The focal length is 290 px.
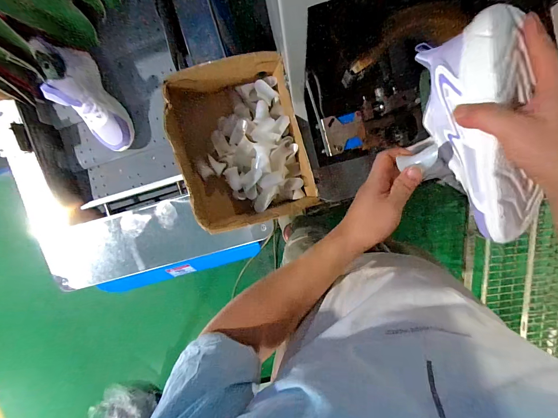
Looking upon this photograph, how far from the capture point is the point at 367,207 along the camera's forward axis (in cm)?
37.3

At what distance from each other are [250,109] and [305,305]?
1.469 feet

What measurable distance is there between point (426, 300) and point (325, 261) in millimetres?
125

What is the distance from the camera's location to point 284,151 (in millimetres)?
626

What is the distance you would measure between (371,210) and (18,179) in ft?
2.81

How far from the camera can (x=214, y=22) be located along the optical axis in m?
0.65

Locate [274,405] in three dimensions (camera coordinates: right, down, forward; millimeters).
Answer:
(-4, 153, 224)

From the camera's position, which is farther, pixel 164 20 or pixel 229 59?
pixel 164 20

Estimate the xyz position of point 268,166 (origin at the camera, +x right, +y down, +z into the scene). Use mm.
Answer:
(-24, -92, 623)

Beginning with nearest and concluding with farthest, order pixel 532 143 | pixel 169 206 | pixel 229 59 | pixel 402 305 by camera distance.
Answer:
pixel 532 143
pixel 402 305
pixel 229 59
pixel 169 206

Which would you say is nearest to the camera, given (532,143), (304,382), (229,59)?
(304,382)

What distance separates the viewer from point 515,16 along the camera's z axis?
0.986ft

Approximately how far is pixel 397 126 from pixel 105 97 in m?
0.65

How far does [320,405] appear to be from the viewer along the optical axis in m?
0.21

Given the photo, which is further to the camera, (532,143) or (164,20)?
(164,20)

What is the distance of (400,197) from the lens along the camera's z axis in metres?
0.36

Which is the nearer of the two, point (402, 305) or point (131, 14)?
point (402, 305)

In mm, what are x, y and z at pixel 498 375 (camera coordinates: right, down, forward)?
(191, 145, 250)

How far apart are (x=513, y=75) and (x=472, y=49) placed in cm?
5.3

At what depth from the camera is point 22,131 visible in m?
0.68

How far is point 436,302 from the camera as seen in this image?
326mm

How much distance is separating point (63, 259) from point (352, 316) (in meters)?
0.87

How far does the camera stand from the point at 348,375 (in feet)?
0.83
